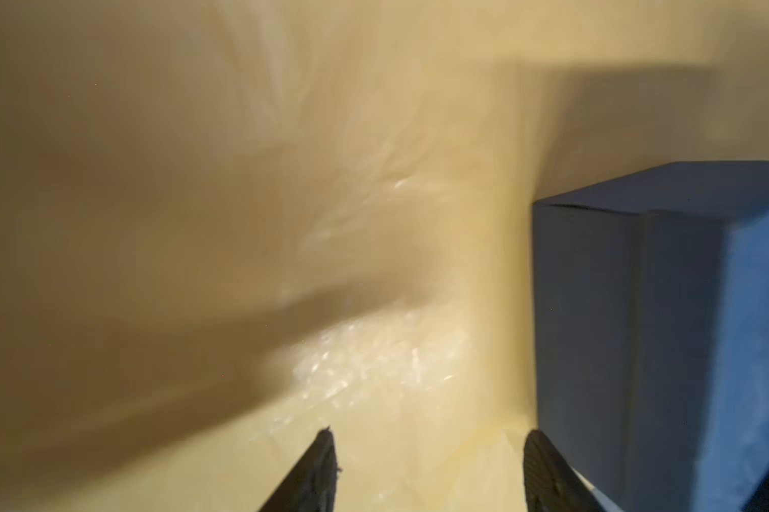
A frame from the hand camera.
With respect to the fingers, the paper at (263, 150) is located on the left.
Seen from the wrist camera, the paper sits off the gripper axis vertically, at 70 mm up.
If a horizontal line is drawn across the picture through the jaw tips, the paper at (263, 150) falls above it.
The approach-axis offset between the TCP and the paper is 35 mm.
